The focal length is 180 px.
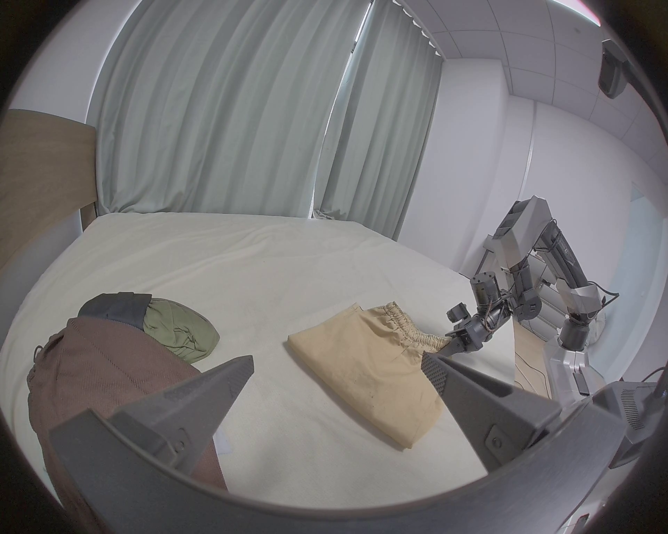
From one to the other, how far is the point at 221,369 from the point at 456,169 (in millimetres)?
2457

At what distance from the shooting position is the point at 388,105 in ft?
4.16

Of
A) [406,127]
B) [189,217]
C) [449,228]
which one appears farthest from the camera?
[449,228]

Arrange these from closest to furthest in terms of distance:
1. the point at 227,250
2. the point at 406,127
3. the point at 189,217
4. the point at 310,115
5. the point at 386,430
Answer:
the point at 386,430
the point at 227,250
the point at 189,217
the point at 310,115
the point at 406,127

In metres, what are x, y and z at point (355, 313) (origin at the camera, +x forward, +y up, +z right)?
(0.385, -0.101, 0.047)

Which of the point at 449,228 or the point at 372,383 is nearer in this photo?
the point at 372,383

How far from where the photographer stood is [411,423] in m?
0.18

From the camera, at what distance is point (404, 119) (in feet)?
4.75

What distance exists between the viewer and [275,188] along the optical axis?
1.15 metres

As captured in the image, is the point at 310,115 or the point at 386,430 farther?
the point at 310,115

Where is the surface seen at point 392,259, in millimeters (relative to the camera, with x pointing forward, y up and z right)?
(919, 40, 309)

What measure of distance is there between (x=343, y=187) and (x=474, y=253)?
6.247ft

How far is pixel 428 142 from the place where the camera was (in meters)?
1.77

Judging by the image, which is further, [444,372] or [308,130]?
[308,130]

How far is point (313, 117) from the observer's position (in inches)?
40.35

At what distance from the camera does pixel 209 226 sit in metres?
0.72

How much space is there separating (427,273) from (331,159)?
108.1 centimetres

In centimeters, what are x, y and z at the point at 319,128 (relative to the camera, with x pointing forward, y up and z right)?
(109.3, 99.5, -10.5)

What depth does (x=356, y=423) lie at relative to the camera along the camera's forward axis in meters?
0.20

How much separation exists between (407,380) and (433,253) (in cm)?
217.2

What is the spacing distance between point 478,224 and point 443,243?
0.51 meters

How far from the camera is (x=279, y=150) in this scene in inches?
40.43

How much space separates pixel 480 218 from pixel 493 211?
0.20m
